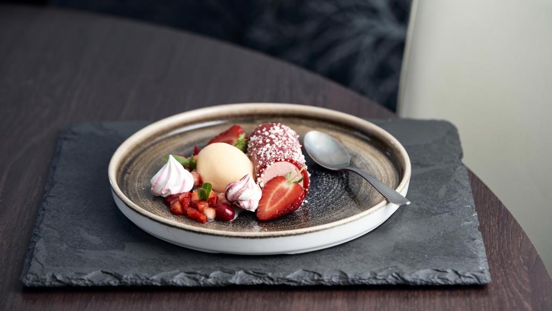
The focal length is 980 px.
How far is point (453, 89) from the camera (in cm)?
92.2
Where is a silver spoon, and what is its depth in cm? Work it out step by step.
Pixel: (342, 160)
Edge pixels: (305, 136), (406, 204)
Apparent size = √((406 − 305)² + (204 − 136)²) = 122 px
Actual size ≈ 9.1 cm
Depth = focal length × actual size / apparent size = 980 × 9.1 / 122 = 73.1 cm
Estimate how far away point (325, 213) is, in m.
0.665
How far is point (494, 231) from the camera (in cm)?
66.9
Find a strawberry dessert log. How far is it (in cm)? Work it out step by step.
Pixel: (276, 153)
Edge pixels: (256, 128), (308, 191)
Apparent size = √((308 − 256)² + (191 − 128)²) = 82 px
Actual size ≈ 5.8 cm
Depth = focal length × actual size / apparent size = 980 × 5.8 / 82 = 69.3 cm
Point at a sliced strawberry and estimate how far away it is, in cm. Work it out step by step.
Pixel: (279, 199)
Edge pixels: (257, 214), (299, 185)
Apparent size = √((299 − 257)² + (214 − 185)²) = 51 px
Actual size ≈ 3.4 cm
Depth = focal length × actual size / apparent size = 980 × 3.4 / 51 = 65.3 cm
